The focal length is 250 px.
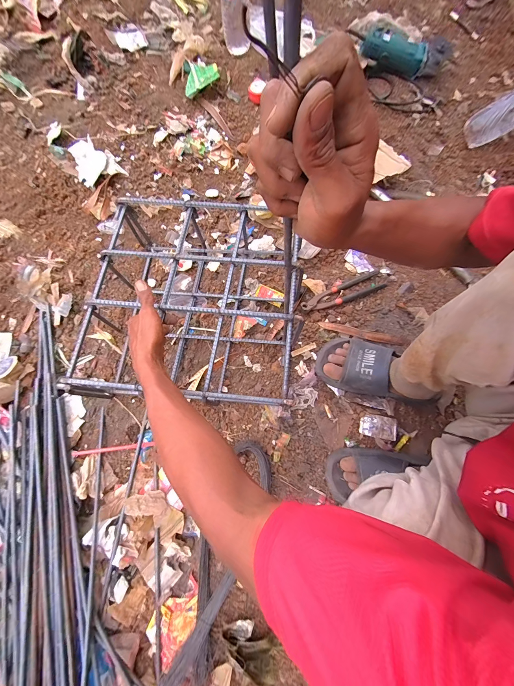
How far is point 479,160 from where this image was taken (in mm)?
763

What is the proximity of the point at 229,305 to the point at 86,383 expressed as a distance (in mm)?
348

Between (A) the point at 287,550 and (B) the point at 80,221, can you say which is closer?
(A) the point at 287,550

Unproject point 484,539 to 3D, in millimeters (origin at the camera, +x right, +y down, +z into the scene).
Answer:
(173, 149, 194)

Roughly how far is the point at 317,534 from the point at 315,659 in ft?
0.20

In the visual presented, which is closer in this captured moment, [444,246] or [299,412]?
[444,246]

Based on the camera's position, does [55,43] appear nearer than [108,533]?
No

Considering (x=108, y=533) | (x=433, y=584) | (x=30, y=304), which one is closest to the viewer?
(x=433, y=584)

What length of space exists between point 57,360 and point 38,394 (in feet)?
0.27

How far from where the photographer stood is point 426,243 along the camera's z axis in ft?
0.91

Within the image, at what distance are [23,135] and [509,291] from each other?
116.4 centimetres

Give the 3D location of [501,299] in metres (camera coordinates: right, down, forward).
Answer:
(0.196, -0.035, 0.204)

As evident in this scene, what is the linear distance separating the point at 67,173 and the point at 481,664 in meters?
1.03

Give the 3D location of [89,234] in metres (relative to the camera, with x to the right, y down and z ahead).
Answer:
(-0.430, -0.279, 0.655)

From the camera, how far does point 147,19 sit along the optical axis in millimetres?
864

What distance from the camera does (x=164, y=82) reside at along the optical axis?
0.82 meters

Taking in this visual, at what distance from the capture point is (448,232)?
0.27 metres

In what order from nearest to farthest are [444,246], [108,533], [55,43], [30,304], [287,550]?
[287,550], [444,246], [108,533], [30,304], [55,43]

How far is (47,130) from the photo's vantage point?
2.455 feet

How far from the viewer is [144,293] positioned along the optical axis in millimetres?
401

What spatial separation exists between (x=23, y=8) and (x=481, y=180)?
5.051 ft

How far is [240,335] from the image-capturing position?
607mm

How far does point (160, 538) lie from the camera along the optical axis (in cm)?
50.6
